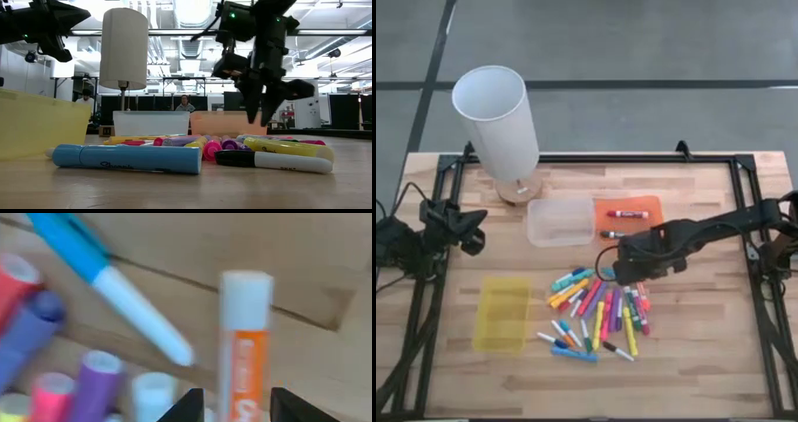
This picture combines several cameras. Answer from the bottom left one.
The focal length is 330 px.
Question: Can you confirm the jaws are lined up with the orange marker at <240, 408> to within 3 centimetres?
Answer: Yes

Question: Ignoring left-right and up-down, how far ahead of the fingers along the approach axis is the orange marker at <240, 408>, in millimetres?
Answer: 24 millimetres

